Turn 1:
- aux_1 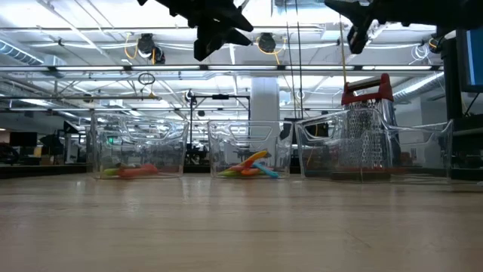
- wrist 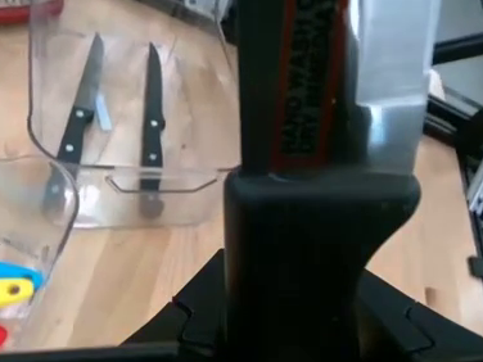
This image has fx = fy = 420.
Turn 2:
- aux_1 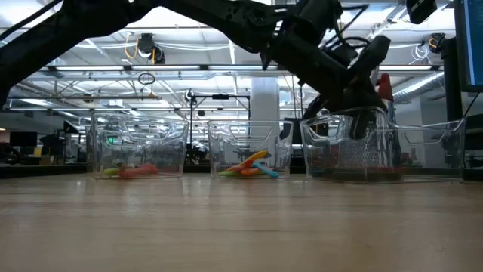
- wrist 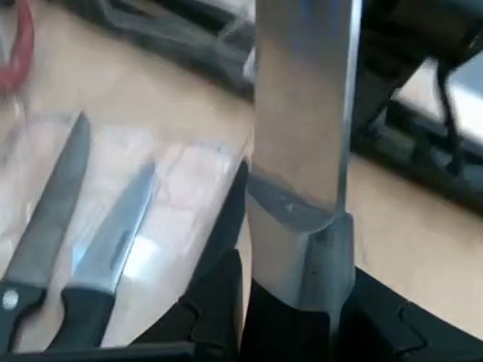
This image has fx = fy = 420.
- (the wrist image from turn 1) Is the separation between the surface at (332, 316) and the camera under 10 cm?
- yes
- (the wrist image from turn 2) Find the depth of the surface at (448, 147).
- 32.0 cm
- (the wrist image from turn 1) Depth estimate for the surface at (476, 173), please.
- 57.0 cm
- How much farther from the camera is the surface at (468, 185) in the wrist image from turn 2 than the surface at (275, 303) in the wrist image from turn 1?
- 24.8 cm
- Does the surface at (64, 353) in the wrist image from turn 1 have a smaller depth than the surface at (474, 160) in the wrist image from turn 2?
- yes
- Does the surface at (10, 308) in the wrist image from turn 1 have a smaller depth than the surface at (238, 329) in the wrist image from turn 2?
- no
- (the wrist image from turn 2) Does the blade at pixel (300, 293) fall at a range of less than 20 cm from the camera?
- yes
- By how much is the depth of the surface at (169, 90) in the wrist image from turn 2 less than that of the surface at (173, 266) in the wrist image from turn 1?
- 5.3 cm
